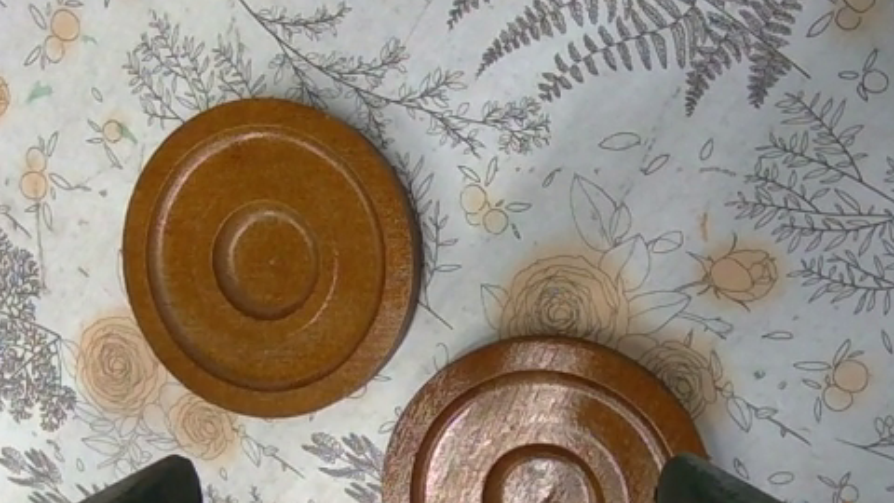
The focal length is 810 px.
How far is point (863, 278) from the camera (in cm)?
23.8
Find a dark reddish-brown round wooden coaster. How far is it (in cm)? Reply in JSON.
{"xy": [542, 429], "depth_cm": 26.2}
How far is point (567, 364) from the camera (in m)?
0.256
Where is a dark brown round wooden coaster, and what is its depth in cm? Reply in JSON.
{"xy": [269, 231], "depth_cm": 28.1}
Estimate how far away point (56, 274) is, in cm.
31.5
